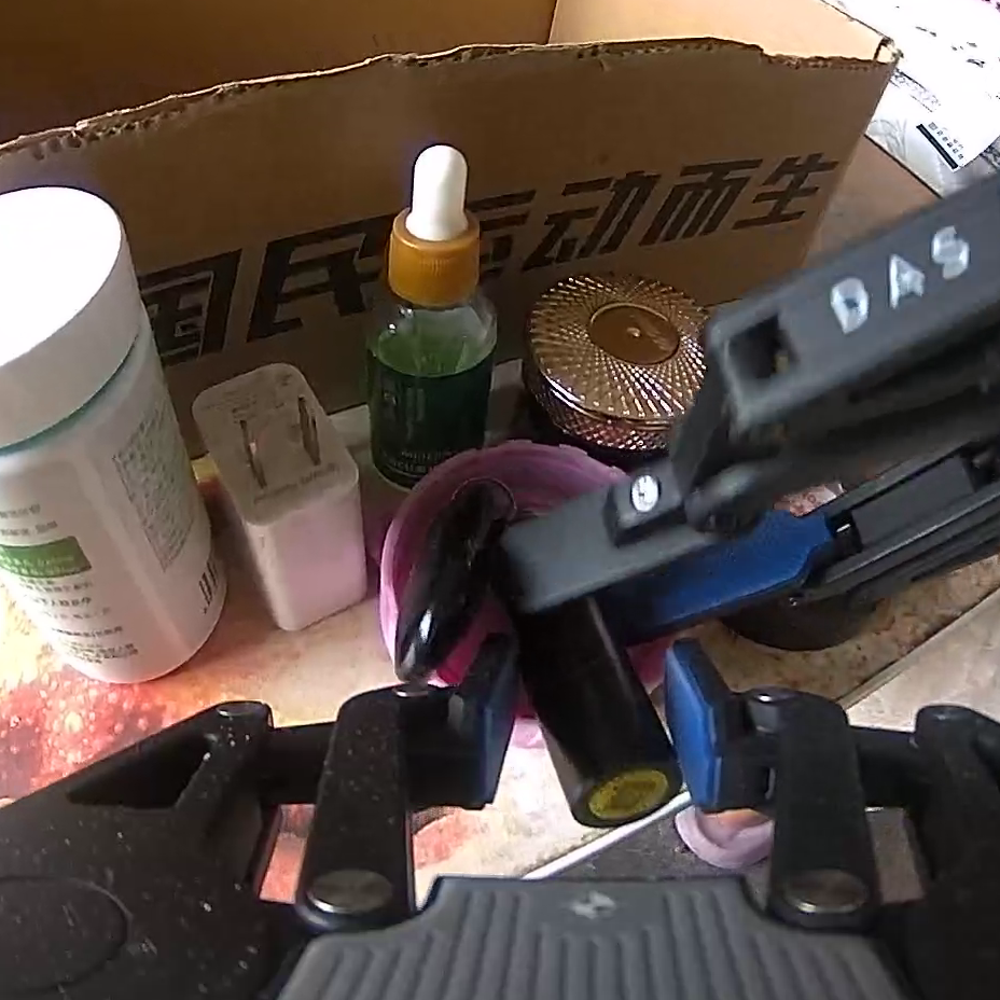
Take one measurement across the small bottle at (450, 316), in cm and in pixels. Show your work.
Actual size ≈ 2.9 cm
Edge pixels: (375, 316), (495, 316)
Size in pixels = 495 − 375 = 120 px
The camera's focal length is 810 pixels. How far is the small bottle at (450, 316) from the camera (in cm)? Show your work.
Distance = focal length × actual size ÷ size in pixels = 810 × 2.9 ÷ 120 = 19.6 cm
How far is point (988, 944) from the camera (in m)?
0.05
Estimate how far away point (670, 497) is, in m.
0.13
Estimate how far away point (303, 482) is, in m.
0.17
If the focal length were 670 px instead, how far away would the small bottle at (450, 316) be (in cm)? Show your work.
Distance = focal length × actual size ÷ size in pixels = 670 × 2.9 ÷ 120 = 16.2 cm
